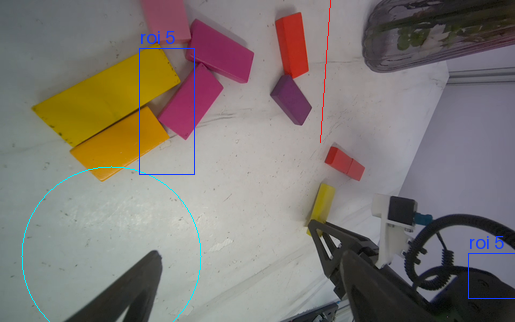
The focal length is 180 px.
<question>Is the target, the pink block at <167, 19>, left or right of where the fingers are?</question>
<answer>left</answer>
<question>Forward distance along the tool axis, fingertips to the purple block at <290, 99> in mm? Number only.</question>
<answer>165</answer>
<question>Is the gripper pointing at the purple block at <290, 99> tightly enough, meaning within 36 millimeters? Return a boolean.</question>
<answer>false</answer>
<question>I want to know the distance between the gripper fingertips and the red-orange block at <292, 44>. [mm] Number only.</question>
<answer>206</answer>
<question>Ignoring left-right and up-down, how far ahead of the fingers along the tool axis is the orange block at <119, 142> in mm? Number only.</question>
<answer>67</answer>
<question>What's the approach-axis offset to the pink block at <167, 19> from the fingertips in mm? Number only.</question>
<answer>103</answer>
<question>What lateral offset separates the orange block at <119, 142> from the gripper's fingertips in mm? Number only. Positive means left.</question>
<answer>103</answer>
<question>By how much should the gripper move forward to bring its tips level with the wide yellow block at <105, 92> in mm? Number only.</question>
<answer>72</answer>
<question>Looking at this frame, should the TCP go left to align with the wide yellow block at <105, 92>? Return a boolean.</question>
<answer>true</answer>
